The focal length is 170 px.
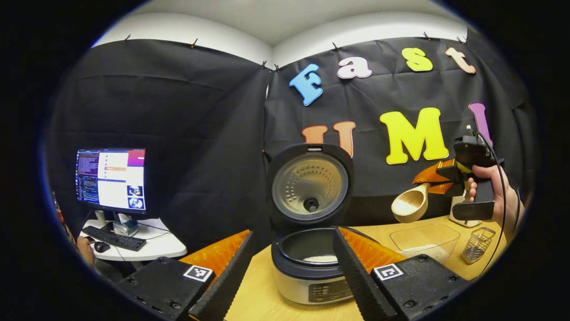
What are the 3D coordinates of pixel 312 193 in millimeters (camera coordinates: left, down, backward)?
(-68, 93, -395)

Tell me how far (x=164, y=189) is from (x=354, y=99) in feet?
3.778

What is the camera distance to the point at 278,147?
1.009m

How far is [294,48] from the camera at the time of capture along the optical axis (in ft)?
4.757

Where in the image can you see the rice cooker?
(312, 285)

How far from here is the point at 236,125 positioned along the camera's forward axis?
965 millimetres

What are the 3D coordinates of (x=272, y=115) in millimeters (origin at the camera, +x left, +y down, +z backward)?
(84, -342, -1067)

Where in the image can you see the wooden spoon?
[410,204]

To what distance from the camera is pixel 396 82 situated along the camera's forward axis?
2.052 ft

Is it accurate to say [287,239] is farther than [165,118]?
No

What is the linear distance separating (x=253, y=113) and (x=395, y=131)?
34.15 inches

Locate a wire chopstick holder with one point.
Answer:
(477, 243)

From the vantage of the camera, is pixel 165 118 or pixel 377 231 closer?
pixel 377 231

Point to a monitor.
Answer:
(111, 179)

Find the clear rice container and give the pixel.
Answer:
(424, 238)

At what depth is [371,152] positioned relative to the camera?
72.3cm

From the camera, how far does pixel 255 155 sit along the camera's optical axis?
1.027 m

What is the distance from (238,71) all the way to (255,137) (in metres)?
0.563

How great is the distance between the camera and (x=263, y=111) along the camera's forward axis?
1.102 m

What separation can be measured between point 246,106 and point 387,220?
112.3 centimetres

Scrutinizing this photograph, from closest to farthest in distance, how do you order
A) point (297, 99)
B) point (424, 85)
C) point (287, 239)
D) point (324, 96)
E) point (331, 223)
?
1. point (287, 239)
2. point (331, 223)
3. point (424, 85)
4. point (324, 96)
5. point (297, 99)

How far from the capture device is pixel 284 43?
1553 millimetres
